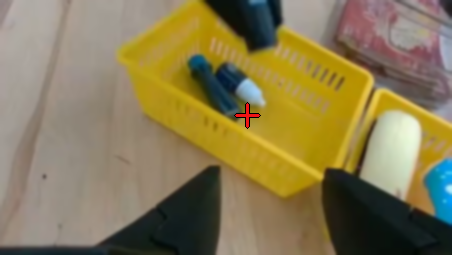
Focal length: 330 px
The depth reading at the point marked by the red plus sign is 0.27 m.
